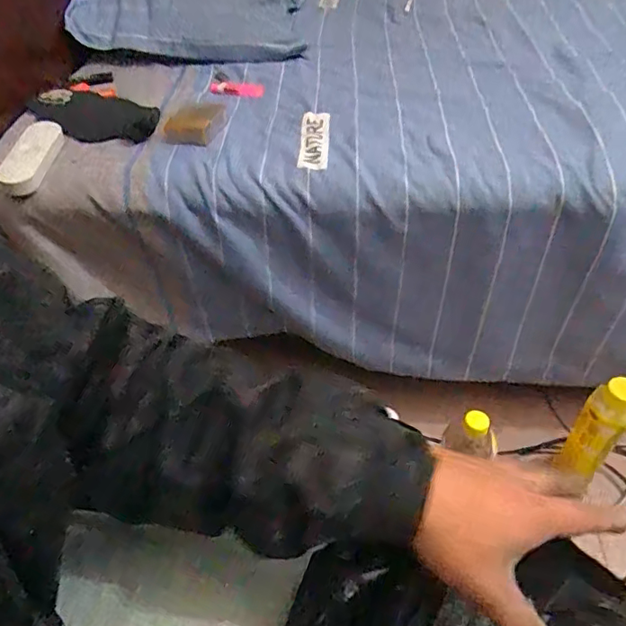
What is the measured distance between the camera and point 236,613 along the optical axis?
0.385 m

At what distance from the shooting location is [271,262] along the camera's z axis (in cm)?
70.4

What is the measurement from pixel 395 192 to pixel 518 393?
400 millimetres

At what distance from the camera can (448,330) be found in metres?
0.784

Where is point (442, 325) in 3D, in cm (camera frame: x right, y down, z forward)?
(18.8, 1.8, 78.0)

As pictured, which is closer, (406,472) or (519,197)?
(406,472)

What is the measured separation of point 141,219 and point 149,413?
1.278 ft

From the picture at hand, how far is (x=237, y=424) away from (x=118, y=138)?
1.759ft

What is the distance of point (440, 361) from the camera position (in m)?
0.814

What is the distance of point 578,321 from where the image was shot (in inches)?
28.81

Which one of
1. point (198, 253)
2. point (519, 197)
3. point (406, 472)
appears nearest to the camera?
point (406, 472)

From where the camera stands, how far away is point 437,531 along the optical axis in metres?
0.307

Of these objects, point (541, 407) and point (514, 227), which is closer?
point (514, 227)

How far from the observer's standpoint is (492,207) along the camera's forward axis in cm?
64.0

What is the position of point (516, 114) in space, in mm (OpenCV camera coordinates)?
(279, -271, 737)

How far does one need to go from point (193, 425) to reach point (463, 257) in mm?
476

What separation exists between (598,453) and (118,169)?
731mm

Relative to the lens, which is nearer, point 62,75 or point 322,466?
point 322,466

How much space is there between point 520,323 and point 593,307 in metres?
0.092

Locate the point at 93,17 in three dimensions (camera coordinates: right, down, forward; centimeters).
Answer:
(-35.8, -48.3, 88.0)

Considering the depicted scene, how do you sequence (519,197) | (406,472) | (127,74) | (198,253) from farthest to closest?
(127,74)
(198,253)
(519,197)
(406,472)

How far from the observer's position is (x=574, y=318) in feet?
2.396

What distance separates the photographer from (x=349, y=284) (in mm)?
724
